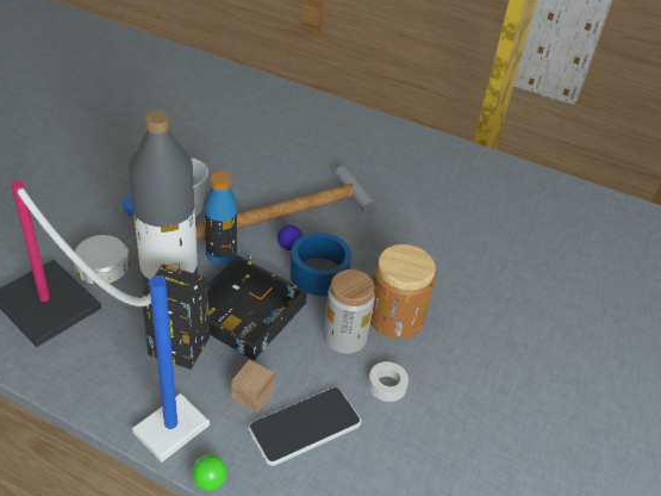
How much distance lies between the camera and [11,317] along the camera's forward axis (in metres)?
1.128

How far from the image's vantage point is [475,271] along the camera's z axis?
1.299 meters

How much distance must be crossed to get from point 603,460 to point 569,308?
0.274 m

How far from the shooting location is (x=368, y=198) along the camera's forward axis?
137.2 centimetres

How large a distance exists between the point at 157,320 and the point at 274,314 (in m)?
0.342

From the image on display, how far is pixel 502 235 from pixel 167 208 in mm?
609

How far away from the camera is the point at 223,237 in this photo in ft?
4.003

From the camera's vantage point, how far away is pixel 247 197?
1.388 m

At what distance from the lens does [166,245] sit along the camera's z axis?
1.111 meters

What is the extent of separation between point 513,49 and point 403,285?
1.429 metres

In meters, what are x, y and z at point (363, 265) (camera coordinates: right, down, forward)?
(0.055, 0.028, 1.287)

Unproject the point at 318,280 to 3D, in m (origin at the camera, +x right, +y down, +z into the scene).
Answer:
(-0.019, 0.051, 1.205)

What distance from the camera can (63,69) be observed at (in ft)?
5.400

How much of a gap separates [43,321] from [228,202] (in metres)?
0.323

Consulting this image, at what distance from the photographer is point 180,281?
1048 mm

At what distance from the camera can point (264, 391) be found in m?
1.054

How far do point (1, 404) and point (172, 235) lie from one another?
1.085 m

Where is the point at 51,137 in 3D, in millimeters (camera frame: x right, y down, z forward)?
(-537, -212, 1469)
